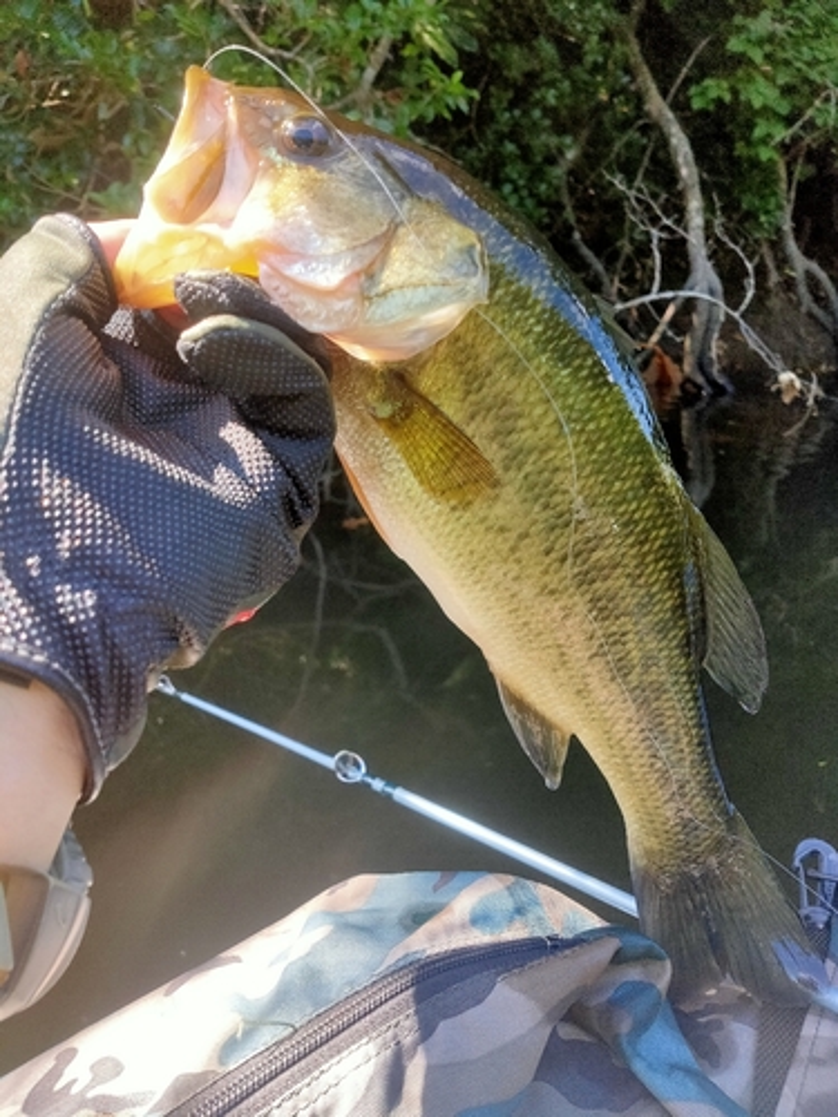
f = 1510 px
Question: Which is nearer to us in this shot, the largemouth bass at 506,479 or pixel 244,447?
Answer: pixel 244,447

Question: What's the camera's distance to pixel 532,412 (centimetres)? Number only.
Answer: 46.3

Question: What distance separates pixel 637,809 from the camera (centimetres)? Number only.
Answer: 50.9

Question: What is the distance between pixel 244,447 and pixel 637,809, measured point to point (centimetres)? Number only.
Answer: 19.8

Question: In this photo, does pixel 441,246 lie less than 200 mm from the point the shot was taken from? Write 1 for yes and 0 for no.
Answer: 0

